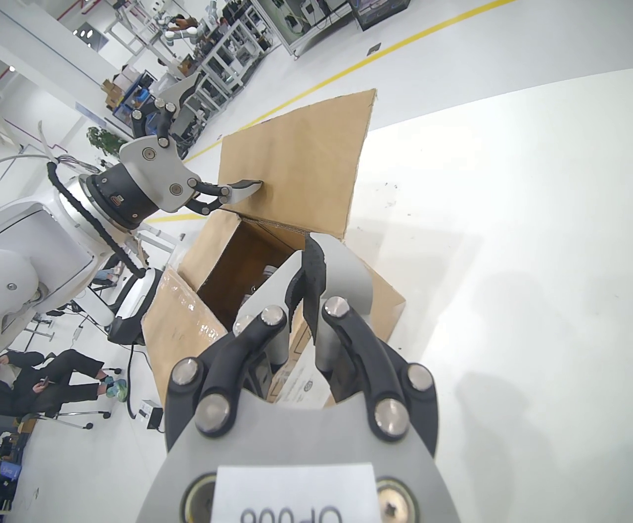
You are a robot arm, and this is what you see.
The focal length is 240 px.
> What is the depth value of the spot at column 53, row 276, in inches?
7.5
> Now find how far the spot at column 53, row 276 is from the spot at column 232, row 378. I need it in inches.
9.4
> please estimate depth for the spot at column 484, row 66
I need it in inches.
47.2
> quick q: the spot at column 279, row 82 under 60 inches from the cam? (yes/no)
No
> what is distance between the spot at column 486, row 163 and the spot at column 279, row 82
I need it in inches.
147.0
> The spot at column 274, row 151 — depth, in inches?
10.1
